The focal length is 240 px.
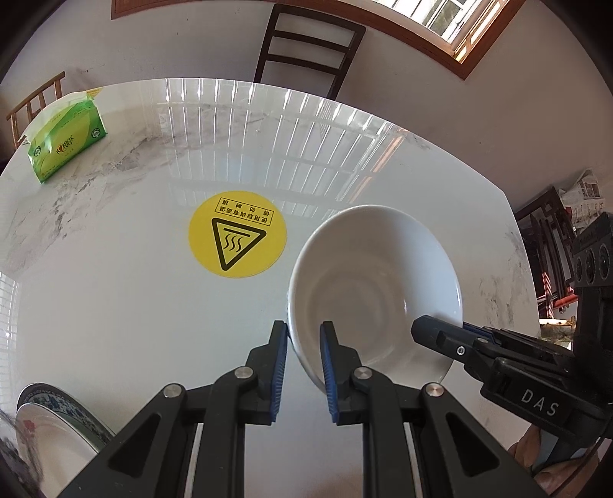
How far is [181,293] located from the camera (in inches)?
7.39

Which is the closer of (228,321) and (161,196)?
(228,321)

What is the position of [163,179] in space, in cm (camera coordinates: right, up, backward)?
(-15.9, 9.8, -22.2)

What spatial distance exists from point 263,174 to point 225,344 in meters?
0.191

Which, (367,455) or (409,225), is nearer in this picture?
(367,455)

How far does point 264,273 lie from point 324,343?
0.415ft

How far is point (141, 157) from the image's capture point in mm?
224

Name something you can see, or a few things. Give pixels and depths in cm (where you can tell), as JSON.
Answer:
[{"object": "yellow round hot-surface sticker", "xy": [238, 234], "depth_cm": 22.3}, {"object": "glossy white table", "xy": [115, 307], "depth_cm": 16.4}, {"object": "plain white bowl", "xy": [377, 284], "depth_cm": 16.6}, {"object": "green tissue pack", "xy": [65, 142]}]

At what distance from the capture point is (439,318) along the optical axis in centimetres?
13.6

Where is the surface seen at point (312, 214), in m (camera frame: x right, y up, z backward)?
(0.011, 0.056, -0.255)

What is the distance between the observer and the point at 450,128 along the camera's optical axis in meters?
0.887

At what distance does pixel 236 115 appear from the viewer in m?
0.290

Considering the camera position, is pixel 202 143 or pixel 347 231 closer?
pixel 347 231

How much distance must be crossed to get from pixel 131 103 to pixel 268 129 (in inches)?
10.66

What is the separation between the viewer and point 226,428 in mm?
53

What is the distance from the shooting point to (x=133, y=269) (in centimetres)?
18.1

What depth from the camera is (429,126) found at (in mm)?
906

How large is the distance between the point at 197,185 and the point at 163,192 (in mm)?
41
